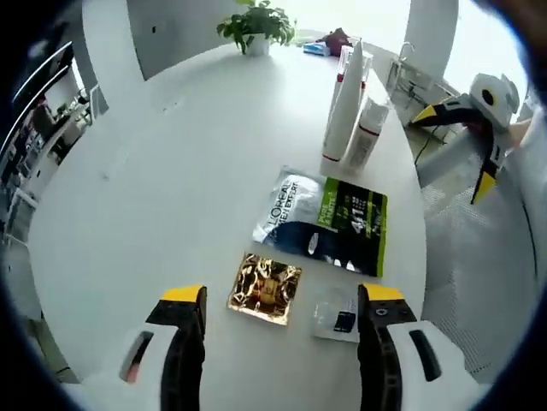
the round table at 170,154 distance to camera (centimetres) = 27.4
the surface at 230,217 distance from lens (centimetres) = 21.4
viewer distance to the crinkled gold foil sachet at 265,288 (centimetres) = 17.0
the surface at 317,211 distance from lens (centimetres) = 21.7
